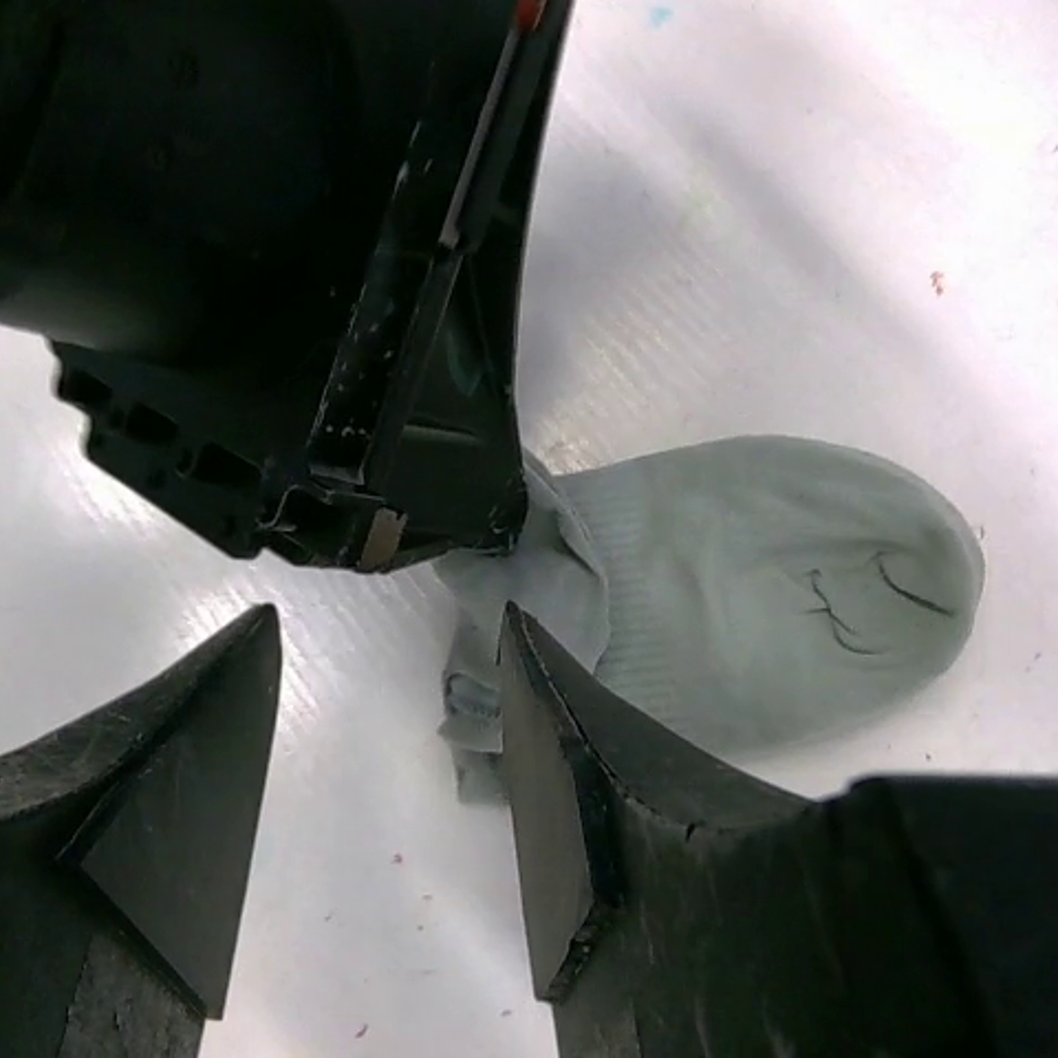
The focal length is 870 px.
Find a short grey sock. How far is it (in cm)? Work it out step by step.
Position in the image: (763, 589)
Edges: (457, 638), (978, 547)
Size in the image = sqrt((978 - 457)^2 + (638 - 547)^2) = 529 px
Actual size ≈ 12.7 cm
Depth = focal length * actual size / size in the image = 870 * 12.7 / 529 = 20.9 cm
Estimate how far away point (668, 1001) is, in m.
0.059
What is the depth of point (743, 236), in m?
0.228
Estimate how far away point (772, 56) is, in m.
0.232
